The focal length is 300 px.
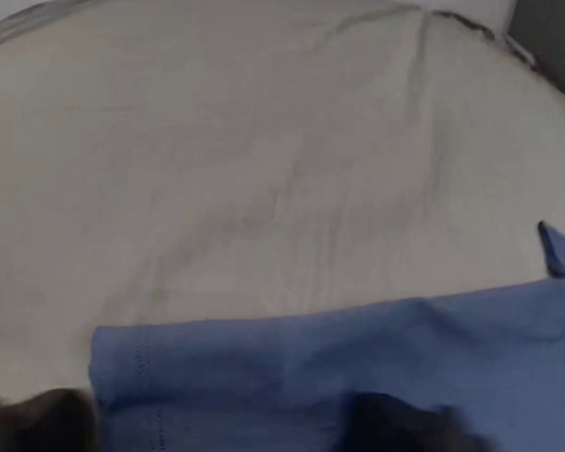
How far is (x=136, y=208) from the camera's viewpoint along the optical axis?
0.128m

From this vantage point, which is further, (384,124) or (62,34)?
(62,34)

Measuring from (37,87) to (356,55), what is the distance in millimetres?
318

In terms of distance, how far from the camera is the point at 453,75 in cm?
32.2

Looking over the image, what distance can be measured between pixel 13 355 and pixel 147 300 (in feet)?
0.208

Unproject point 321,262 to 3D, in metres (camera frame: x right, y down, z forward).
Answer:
(0.016, 0.015, 0.125)

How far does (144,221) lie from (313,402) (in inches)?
4.39

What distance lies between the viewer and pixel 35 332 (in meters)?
0.086

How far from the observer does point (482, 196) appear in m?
0.175

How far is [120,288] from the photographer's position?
0.341 ft

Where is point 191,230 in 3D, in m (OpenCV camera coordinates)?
(-0.039, 0.002, 0.125)

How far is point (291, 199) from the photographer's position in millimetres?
144

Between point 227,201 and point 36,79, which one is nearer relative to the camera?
point 227,201

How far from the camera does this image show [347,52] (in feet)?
0.944

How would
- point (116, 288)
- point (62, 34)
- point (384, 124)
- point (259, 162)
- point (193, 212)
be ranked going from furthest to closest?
point (62, 34), point (384, 124), point (259, 162), point (193, 212), point (116, 288)

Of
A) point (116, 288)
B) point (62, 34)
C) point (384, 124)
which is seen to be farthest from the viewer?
point (62, 34)

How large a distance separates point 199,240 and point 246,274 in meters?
0.025

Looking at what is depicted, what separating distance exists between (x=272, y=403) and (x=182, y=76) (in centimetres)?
23.0

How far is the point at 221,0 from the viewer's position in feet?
1.372

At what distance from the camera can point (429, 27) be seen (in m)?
0.527

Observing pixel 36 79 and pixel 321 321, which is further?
pixel 36 79

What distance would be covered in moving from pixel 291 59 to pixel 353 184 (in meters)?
0.160

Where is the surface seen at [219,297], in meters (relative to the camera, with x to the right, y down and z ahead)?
(-0.023, 0.027, 0.109)
